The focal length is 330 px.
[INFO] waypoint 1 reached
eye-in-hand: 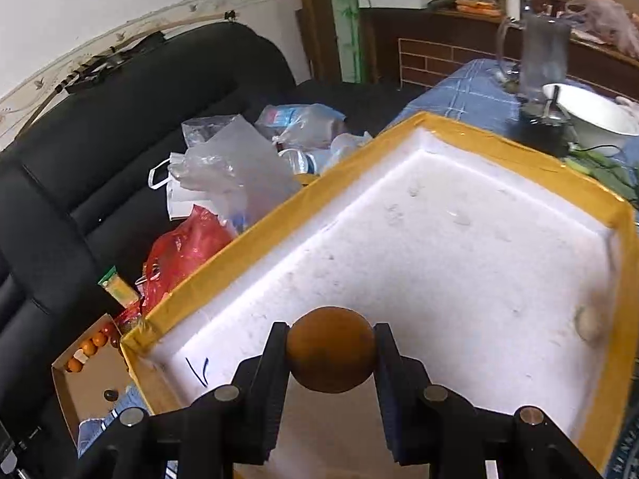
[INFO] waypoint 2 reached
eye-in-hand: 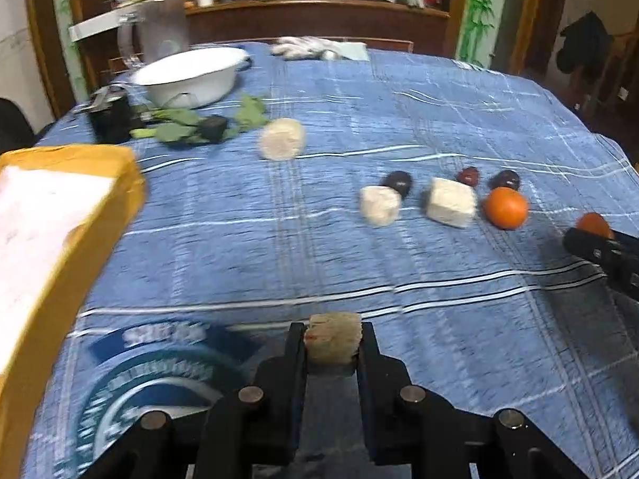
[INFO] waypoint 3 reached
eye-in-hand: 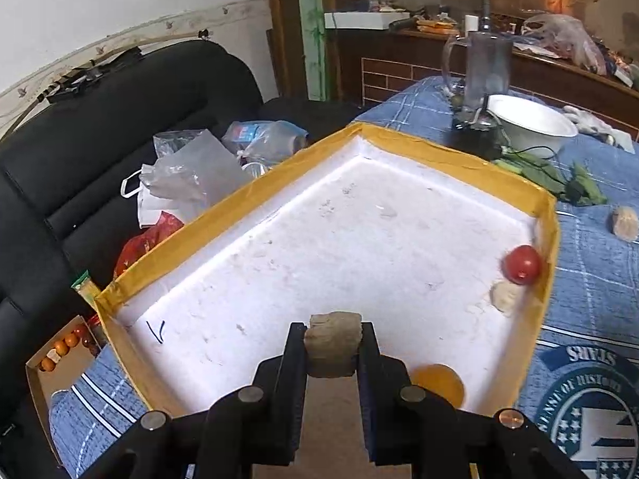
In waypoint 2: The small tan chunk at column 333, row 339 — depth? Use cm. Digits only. 10.4
